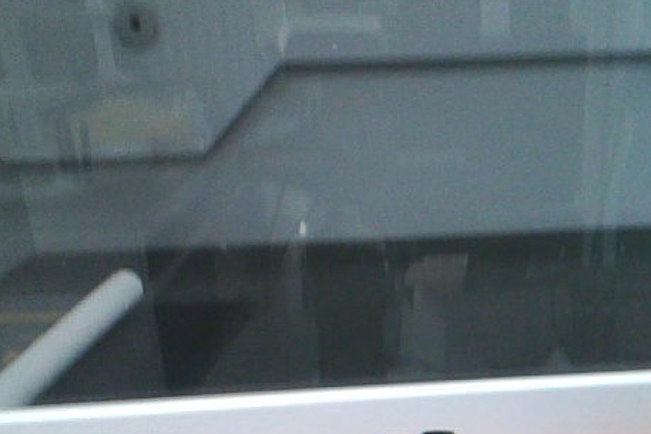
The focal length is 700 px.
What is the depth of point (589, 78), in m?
0.935
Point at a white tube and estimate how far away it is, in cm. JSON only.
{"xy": [14, 386], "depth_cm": 51.1}
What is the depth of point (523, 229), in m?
1.003
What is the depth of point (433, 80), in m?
0.920
